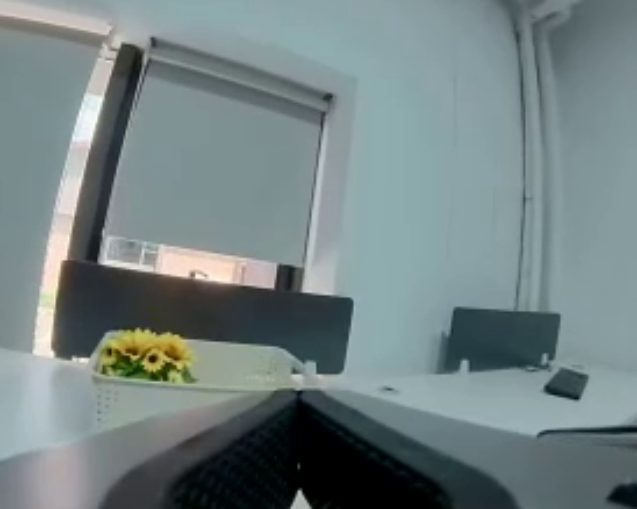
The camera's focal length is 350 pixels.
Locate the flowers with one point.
(142, 356)

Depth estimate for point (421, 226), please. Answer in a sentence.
The depth is 130.0 cm.

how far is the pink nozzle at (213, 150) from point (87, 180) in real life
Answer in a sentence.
I can't see the pink nozzle here.

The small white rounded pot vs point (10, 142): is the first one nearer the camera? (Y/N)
I can't see the small white rounded pot here.

